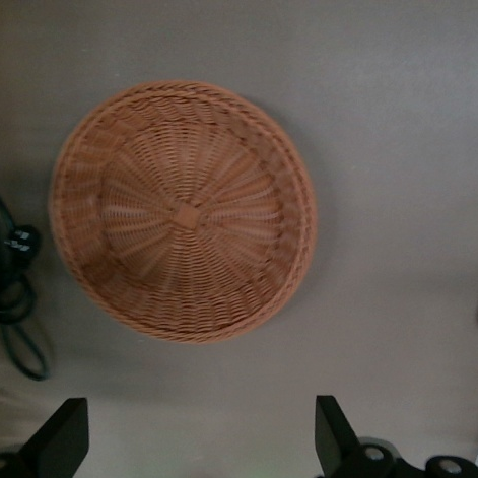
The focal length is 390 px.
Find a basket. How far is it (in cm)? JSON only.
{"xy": [185, 212], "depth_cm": 46.7}
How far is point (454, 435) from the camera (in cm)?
55.6
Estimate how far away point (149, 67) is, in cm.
43.6
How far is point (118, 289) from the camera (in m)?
0.471
